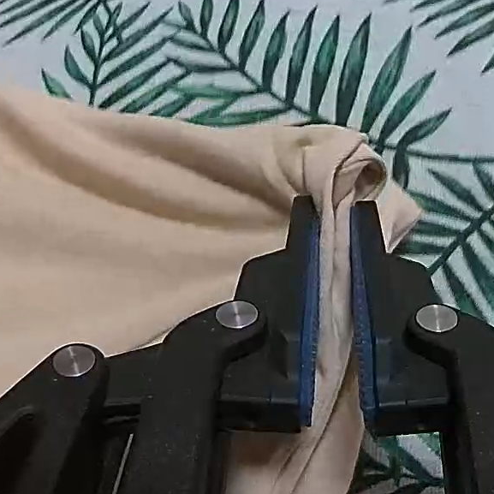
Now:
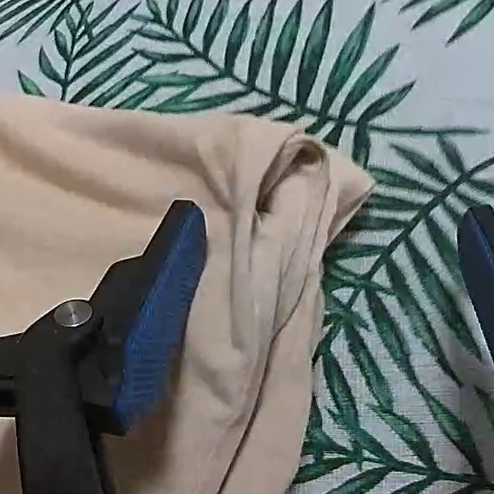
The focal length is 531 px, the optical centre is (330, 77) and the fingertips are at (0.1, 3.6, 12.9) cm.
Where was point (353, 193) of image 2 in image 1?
[406, 217]
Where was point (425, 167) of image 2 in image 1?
[462, 194]
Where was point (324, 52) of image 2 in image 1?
[363, 73]
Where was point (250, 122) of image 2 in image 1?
[318, 135]
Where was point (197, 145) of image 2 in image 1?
[258, 158]
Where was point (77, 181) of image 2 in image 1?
[115, 188]
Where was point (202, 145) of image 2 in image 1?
[264, 157]
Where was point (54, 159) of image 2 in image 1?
[88, 164]
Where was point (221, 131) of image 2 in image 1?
[280, 145]
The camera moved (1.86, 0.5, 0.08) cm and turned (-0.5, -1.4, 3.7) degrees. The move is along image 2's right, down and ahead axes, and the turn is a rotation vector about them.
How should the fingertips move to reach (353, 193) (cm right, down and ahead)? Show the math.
In image 1: (406, 217)
Lens distortion: small
With the camera's turn undone = (406, 217) rotated by (0.5, 1.4, -3.7) degrees = (428, 207)
Shift in x = 428 - 353 = 75 px
Pixels from centre = 428 - 330 = 98 px
Depth = (focal length * move right - pixels from centre * move ahead) / shift = (531 * 1.86 - 98 * 0.08) / 75 = (987.66 - 7.84) / 75 = 979.82 / 75 = 13.1 cm
Right of the camera = (x - centre x) * depth / focal length = (353 - 330) * 13.1 / 531 = 0.6 cm
Down from the camera = (y - centre y) * depth / focal length = (193 - 77) * 13.1 / 531 = 2.9 cm
From the fingertips = (right, down, depth) - fingertips = (0.6, 2.9, 13.1) - (0.1, 3.6, 12.9) = (0.5, -0.7, 0.2) cm
Between the fingers? yes
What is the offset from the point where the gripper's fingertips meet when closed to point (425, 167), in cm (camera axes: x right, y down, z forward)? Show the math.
In image 1: (462, 194)
Lens distortion: small
With the camera's turn undone = (462, 194) rotated by (0.5, 1.4, -3.7) degrees = (483, 181)
Shift in x = 483 - 425 = 58 px
Pixels from centre = 483 - 330 = 153 px
Depth = (focal length * move right - pixels from centre * move ahead) / shift = (531 * 1.86 - 153 * 0.08) / 58 = (987.66 - 12.24) / 58 = 975.42 / 58 = 16.8 cm
Right of the camera = (x - centre x) * depth / focal length = (425 - 330) * 16.8 / 531 = 3.0 cm
Down from the camera = (y - centre y) * depth / focal length = (167 - 77) * 16.8 / 531 = 2.8 cm
From the fingertips = (right, down, depth) - fingertips = (3.0, 2.8, 16.8) - (0.1, 3.6, 12.9) = (2.9, -0.8, 3.9) cm
Between the fingers? no
